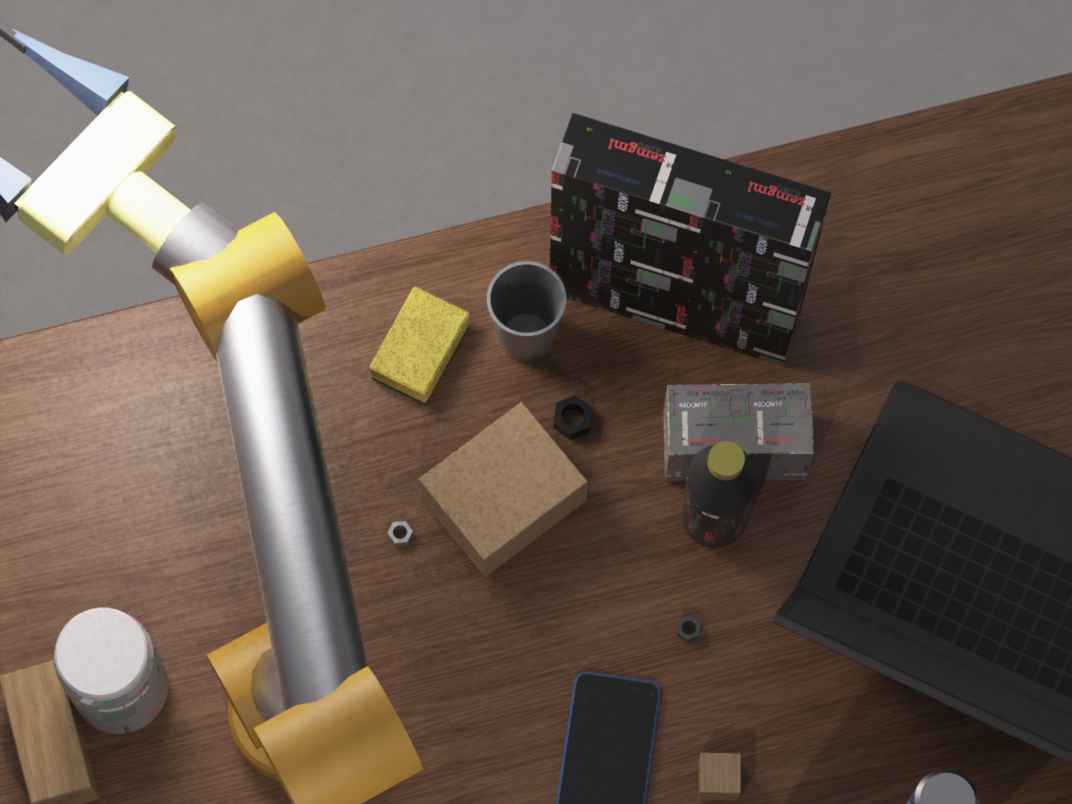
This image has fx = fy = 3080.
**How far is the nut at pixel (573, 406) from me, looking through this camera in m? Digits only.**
2.74

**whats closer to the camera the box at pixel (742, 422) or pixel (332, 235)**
box at pixel (742, 422)

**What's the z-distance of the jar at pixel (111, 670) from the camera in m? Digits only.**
2.53

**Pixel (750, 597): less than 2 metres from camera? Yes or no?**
no

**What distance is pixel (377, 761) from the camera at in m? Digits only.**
2.25

